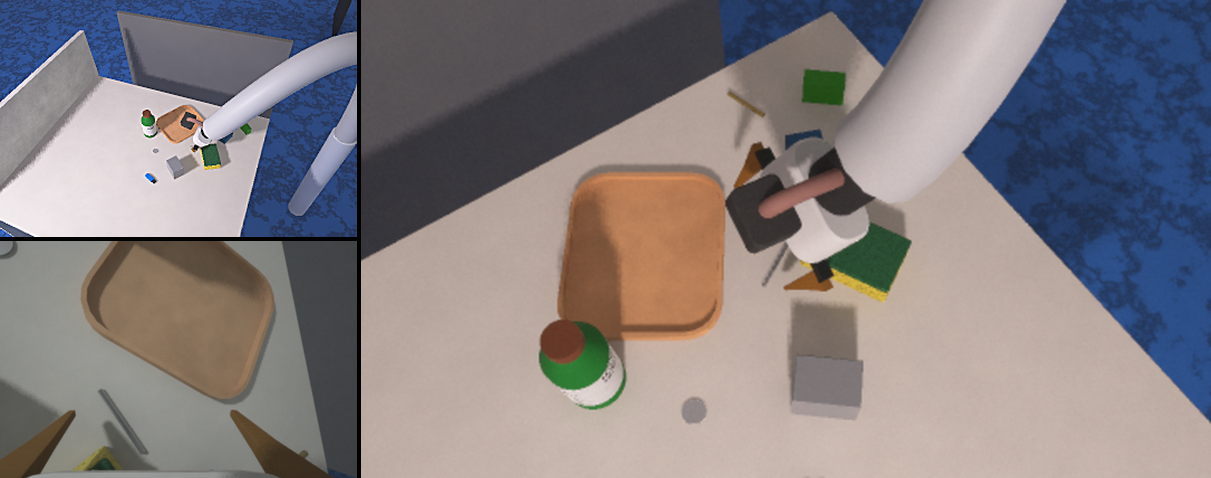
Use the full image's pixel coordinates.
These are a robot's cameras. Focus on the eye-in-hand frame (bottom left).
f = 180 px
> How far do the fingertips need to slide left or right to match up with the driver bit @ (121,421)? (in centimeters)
left by 2.4
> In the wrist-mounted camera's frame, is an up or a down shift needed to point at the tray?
up
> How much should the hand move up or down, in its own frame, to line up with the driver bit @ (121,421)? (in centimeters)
down by 1.9
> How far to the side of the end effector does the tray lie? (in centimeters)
right by 2.6
